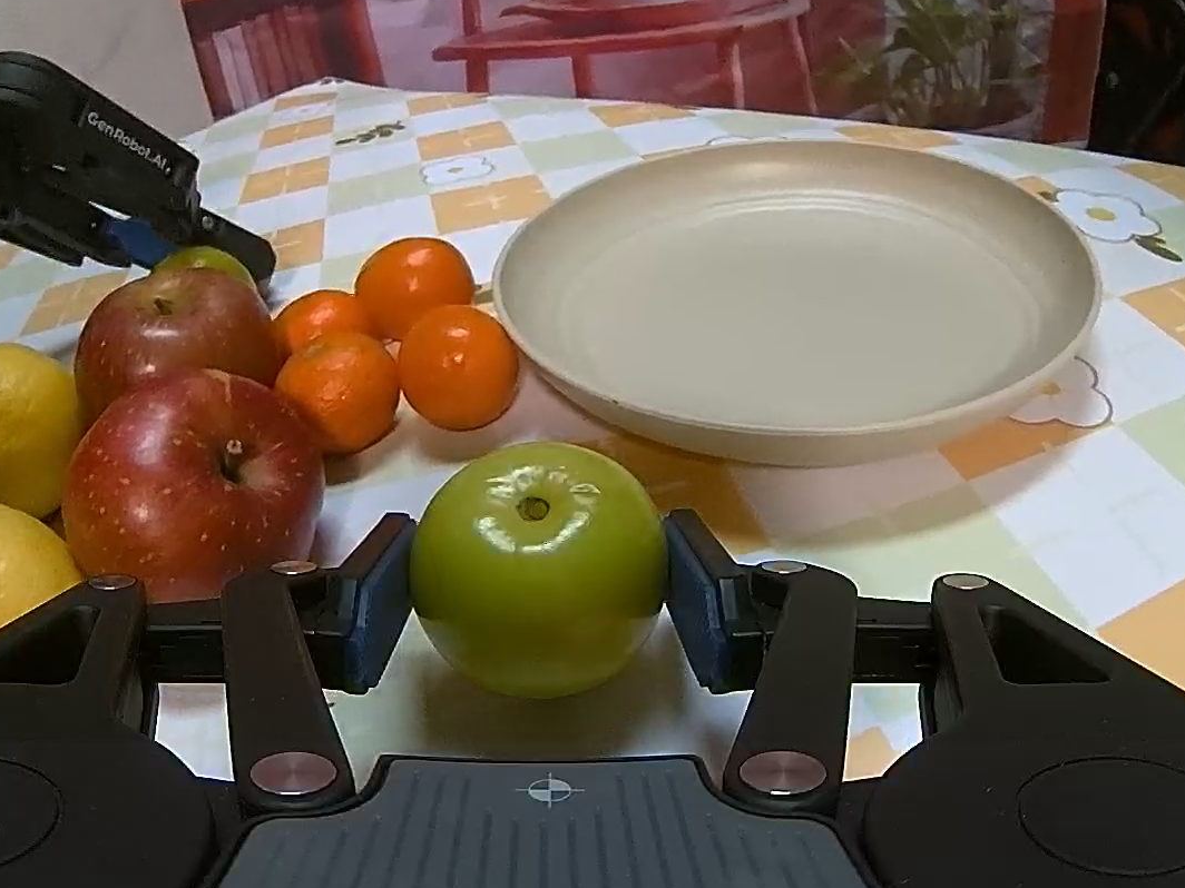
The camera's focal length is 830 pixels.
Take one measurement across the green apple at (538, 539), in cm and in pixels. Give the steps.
Physical size ≈ 4.2 cm
Edge pixels: (538, 443), (538, 697)
Size in pixels = 697 - 443 = 254 px
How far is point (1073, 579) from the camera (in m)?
0.157
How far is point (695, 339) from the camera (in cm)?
26.0
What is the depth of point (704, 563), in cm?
11.1
